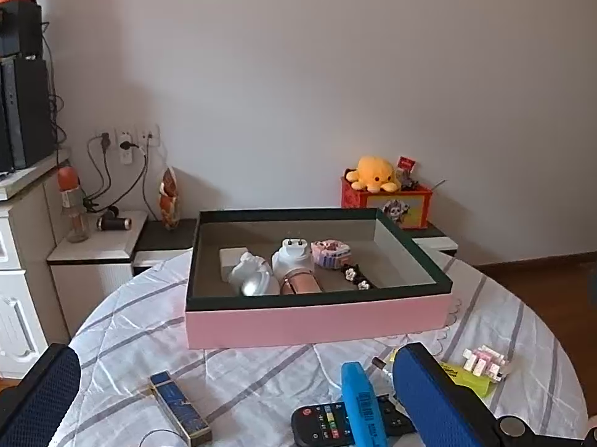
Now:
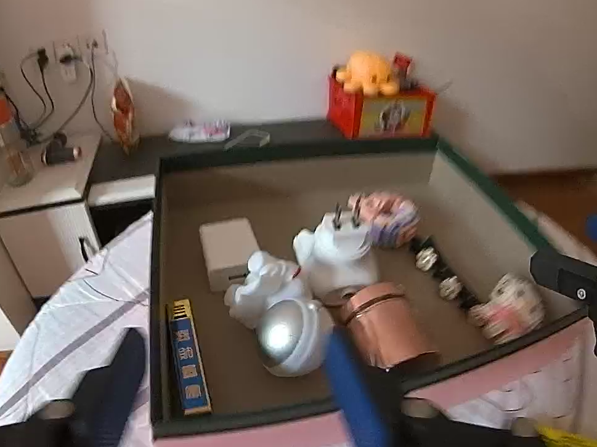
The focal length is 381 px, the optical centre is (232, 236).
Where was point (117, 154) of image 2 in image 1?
[160, 230]
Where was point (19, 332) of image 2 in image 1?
hidden
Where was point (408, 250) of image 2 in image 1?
[342, 270]
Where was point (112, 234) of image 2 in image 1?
hidden
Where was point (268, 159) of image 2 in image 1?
[269, 219]
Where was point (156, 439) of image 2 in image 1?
[187, 310]
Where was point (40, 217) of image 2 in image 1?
[92, 269]
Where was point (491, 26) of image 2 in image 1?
[489, 126]
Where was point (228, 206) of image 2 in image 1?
[238, 246]
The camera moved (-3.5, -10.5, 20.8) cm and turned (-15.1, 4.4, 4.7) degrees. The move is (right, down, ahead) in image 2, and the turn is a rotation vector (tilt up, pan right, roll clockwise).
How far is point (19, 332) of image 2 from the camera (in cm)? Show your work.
Match in image 1: hidden, so can't triangulate
Depth ≈ 98.9 cm
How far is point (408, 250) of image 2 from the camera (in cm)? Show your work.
Match in image 1: (342, 270)
Lens distortion: too large to triangulate
Depth ≈ 28.0 cm
